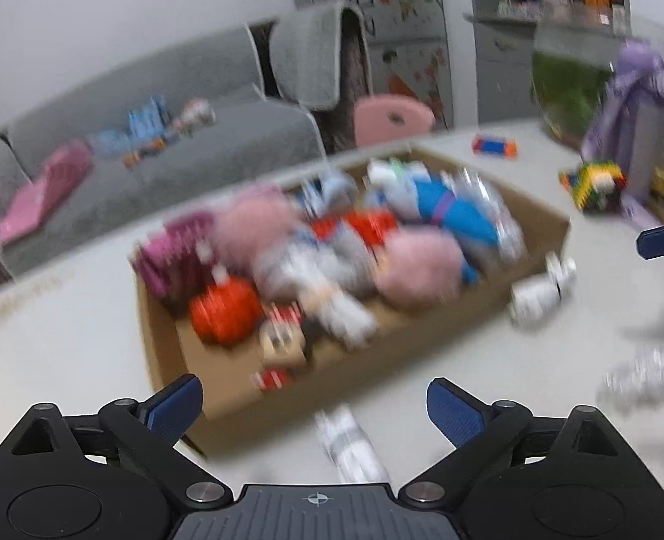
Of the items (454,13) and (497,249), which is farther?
(454,13)

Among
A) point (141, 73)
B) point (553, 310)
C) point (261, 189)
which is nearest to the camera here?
point (553, 310)

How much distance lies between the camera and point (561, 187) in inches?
16.42

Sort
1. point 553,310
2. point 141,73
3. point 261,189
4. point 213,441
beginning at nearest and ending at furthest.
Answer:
1. point 213,441
2. point 553,310
3. point 261,189
4. point 141,73

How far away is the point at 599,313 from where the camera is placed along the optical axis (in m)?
0.25

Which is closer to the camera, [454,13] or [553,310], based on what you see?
[553,310]

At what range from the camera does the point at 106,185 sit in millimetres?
1016

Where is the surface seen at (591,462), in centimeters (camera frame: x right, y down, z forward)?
(5.4, 3.8, 5.5)

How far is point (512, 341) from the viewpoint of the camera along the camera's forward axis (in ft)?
0.80

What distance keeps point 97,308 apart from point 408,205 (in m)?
0.34

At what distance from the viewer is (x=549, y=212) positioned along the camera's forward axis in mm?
278

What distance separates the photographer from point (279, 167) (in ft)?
3.79

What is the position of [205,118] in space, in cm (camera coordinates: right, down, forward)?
(-44.8, -55.2, 122.2)

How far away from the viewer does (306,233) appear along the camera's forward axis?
0.30m

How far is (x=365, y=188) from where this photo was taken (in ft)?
1.41

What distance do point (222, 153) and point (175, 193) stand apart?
189mm

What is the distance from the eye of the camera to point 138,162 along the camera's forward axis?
108.2cm

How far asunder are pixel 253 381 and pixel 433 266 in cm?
14.9

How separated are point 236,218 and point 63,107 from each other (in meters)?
1.57

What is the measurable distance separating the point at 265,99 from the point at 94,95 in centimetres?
75.7

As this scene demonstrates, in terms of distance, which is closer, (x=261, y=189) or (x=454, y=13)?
(x=261, y=189)

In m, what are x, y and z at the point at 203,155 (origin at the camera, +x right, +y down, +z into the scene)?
(-0.384, -0.352, 1.051)

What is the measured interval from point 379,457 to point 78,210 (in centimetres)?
115.5
